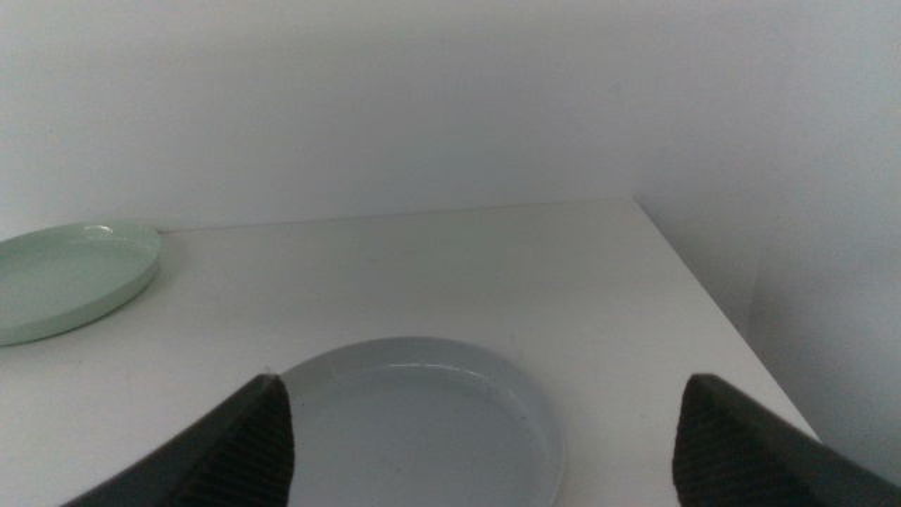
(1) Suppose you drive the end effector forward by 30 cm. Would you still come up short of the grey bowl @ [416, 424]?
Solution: nope
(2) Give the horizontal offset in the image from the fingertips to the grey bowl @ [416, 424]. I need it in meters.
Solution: left 0.03 m
